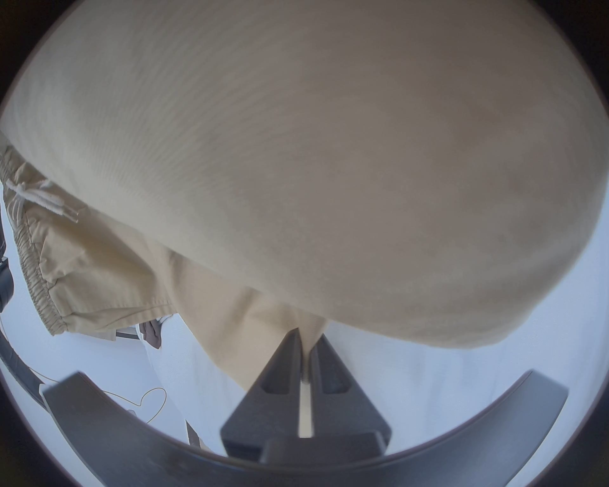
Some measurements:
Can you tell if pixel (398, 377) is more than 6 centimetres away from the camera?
Yes.

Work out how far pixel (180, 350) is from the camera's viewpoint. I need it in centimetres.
Approximately 23.9 centimetres.

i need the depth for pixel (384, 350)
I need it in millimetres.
Approximately 99 millimetres.

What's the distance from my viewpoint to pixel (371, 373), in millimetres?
Approximately 97 millimetres.

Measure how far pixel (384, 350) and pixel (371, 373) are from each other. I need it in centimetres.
Approximately 2.1 centimetres.

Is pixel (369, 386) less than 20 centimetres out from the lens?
Yes.

